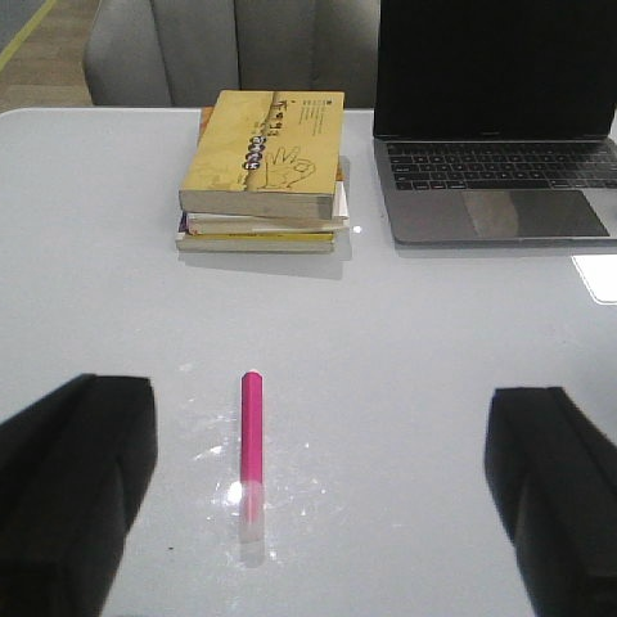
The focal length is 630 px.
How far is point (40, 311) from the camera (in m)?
0.548
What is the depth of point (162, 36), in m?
1.009
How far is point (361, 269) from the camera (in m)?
0.607
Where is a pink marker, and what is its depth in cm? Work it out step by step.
Location: (253, 382)
Edge pixels: (252, 372), (252, 541)
Size in the image = 541 - 372 = 169 px
Physical size ≈ 12.4 cm
Depth = focal length * physical size / size in the image = 630 * 12.4 / 169 = 46.2 cm
